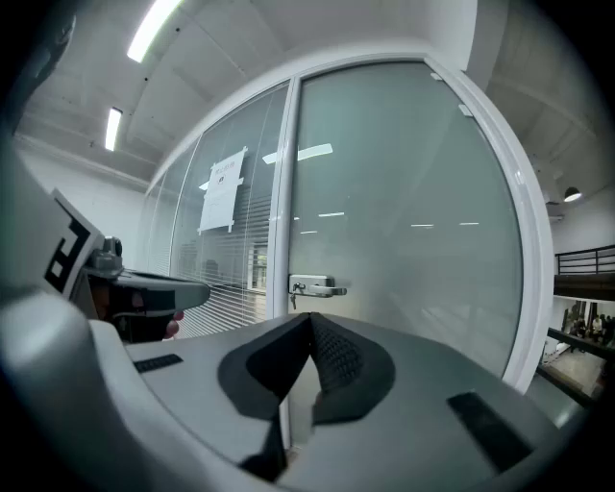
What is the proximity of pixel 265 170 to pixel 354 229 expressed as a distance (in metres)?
0.47

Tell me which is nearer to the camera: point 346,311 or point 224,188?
point 346,311

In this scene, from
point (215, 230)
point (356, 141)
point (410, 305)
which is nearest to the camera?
point (410, 305)

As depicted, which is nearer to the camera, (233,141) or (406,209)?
(406,209)

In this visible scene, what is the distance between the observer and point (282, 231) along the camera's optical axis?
1.715ft

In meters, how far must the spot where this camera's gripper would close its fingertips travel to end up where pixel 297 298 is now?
0.43

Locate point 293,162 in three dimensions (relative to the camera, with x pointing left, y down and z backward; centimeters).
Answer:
(6.4, -35.6, -58.0)

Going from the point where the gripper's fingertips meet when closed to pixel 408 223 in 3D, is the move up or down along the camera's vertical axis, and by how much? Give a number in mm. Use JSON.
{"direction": "up", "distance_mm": 119}

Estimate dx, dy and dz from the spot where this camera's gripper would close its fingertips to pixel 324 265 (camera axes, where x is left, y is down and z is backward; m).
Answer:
(-0.061, 0.019, -0.383)

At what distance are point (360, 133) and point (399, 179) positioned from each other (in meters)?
0.26

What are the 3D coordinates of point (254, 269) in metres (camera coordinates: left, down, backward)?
(0.221, 0.102, -0.566)

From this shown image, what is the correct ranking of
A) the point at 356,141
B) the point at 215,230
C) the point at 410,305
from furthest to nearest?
the point at 215,230 → the point at 356,141 → the point at 410,305

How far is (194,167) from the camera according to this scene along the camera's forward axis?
96.4 centimetres

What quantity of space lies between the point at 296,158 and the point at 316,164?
0.11m

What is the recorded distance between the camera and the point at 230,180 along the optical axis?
693 mm

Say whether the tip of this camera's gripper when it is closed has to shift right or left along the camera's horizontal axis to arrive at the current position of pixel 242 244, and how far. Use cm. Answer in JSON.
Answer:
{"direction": "left", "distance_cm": 28.4}

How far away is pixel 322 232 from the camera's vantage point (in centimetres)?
50.8

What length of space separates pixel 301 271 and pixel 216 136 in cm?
126.9

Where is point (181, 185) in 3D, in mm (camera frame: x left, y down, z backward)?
(1184, -547, -1037)

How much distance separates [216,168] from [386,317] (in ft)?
3.83

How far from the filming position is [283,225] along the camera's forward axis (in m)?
0.53

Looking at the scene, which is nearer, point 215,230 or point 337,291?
point 337,291

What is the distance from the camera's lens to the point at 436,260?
352 millimetres

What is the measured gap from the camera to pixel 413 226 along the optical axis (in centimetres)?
39.2

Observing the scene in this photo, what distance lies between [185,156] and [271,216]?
159.6 cm

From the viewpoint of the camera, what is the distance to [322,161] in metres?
0.54

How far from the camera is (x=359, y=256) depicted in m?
0.45
